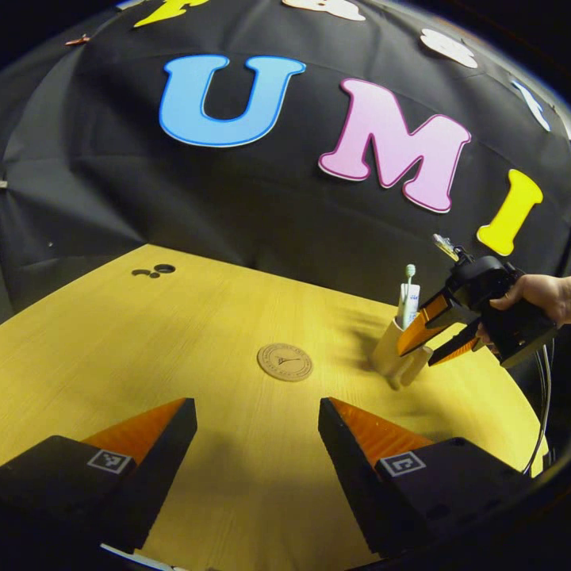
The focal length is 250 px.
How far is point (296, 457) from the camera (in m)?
0.22
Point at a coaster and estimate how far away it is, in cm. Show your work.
Location: (285, 362)
Opposite edges: (256, 355), (312, 369)
Size in pixels = √((312 - 256)² + (369 - 355)²) = 58 px
True size ≈ 9.0 cm
Distance from the camera = focal length × true size / size in pixels = 250 × 9.0 / 58 = 38.8 cm
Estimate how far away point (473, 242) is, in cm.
52.3
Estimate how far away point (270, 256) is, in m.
0.67
